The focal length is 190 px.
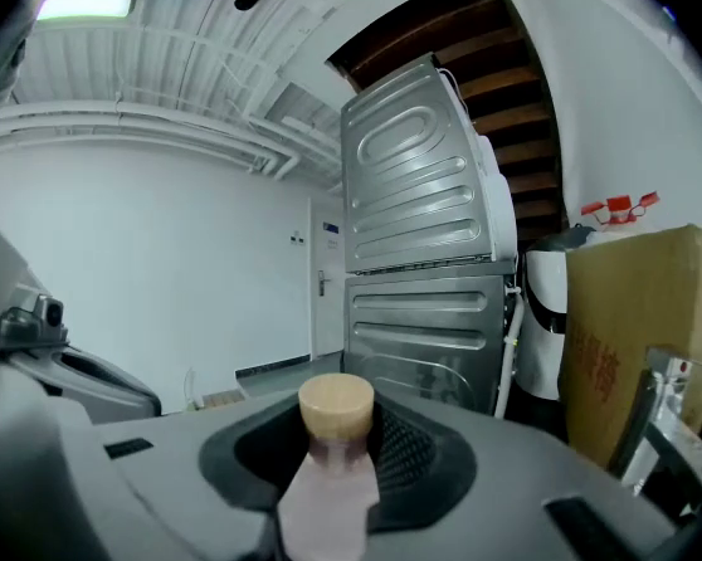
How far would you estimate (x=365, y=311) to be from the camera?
0.639 metres

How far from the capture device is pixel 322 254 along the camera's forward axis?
101.10 inches

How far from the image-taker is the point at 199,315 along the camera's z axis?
1.388 m

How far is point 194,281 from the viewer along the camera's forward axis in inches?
54.53

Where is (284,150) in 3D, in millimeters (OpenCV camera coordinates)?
(-650, -1340, 1680)

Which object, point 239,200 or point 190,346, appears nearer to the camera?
point 190,346

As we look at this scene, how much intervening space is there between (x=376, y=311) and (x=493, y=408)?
43.2 centimetres

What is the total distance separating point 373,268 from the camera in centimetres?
62.6

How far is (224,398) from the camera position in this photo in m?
1.337

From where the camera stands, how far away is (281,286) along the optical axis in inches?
81.02

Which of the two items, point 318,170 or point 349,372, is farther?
point 318,170

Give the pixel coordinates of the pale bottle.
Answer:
(325, 508)

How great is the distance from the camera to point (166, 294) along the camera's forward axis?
3.908 ft

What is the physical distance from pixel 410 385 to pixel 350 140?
943mm

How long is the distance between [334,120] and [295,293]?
1.980m

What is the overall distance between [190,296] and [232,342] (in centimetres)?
59.0

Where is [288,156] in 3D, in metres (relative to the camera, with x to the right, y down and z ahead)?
(-0.674, -1.400, 1.875)

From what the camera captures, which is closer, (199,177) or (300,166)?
(199,177)
